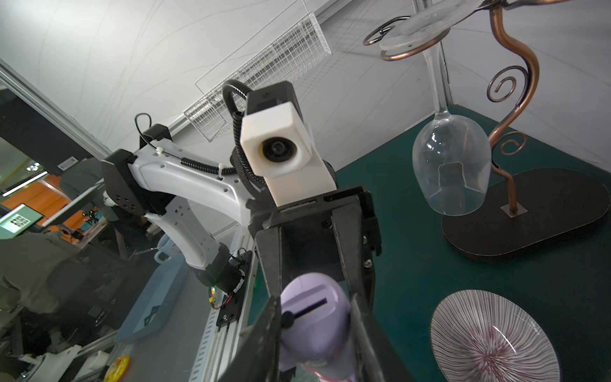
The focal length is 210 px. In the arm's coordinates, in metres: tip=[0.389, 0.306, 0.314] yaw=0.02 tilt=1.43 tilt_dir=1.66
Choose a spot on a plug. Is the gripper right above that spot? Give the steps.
Plug: pixel (312, 292)
Spot straight below the gripper: (313, 309)
Gap right in the image ≈ 0.000 m
Gap up in the image ≈ 0.006 m
Image right, in the arm's axes = (cos(yaw), sin(yaw)) = (cos(0.02), sin(0.02)) = (1.000, 0.020)
Image up, in the arm's axes = (-sin(yaw), cos(yaw)) = (-0.020, 1.000)
Move = gap right × image right + gap up × image up = 0.000 × (1.000, 0.020) + 0.006 × (-0.020, 1.000) = (0.000, 0.006) m
Goal = tip + move = (0.389, 0.306) + (0.000, 0.006) = (0.389, 0.312) m
Length of the move = √(0.000² + 0.006²) = 0.006 m
Lined up (within 0.02 m)? 0.006 < 0.02, so yes
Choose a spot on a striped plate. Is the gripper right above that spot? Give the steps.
Striped plate: pixel (489, 340)
Spot straight below the gripper: (313, 309)
Gap right in the image ≈ 0.102 m
Gap up in the image ≈ 0.067 m, after correcting for the viewing angle (in raw pixels, the point is below the landing spot)
Image right, in the arm's axes = (cos(yaw), sin(yaw)) = (cos(0.02), sin(0.02)) = (1.000, 0.020)
Image up, in the arm's axes = (-sin(yaw), cos(yaw)) = (-0.020, 1.000)
Move = gap right × image right + gap up × image up = 0.102 × (1.000, 0.020) + 0.067 × (-0.020, 1.000) = (0.101, 0.069) m
Goal = tip + move = (0.389, 0.306) + (0.101, 0.069) = (0.490, 0.375) m
Length of the move = √(0.101² + 0.069²) = 0.122 m
Lined up (within 0.02 m)? 0.122 ≥ 0.02, so no
